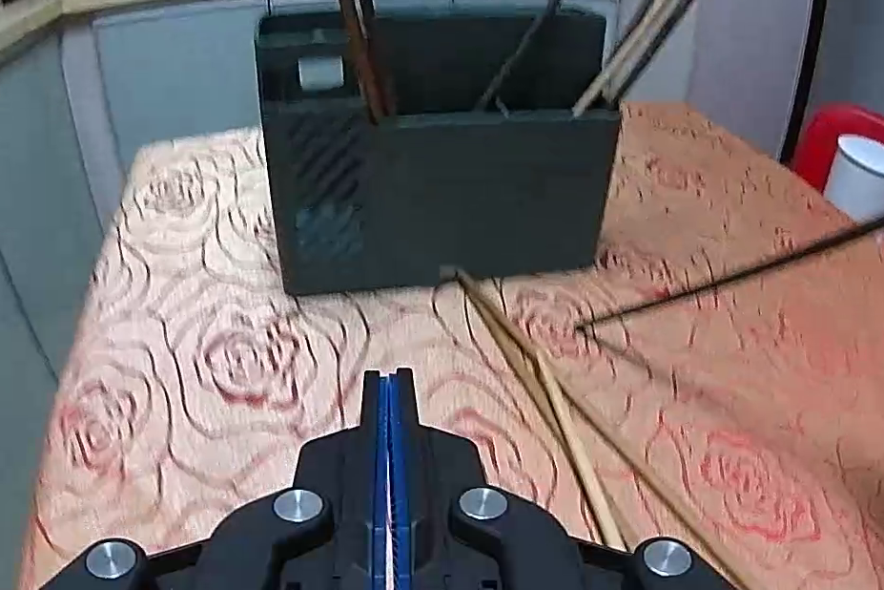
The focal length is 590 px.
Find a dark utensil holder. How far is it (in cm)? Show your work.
Position in the image: (418, 192)
Edge pixels: (432, 13), (452, 264)
Size in pixels = √((452 − 432)² + (264 − 13)²) = 252 px
Physical size ≈ 15.1 cm
Distance from the camera = focal length × physical size / size in pixels = 590 × 15.1 / 252 = 35.4 cm
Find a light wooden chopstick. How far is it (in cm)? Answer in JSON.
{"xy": [503, 329], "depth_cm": 33.5}
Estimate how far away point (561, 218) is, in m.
0.36
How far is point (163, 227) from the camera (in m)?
0.44
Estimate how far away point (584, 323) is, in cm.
33.9
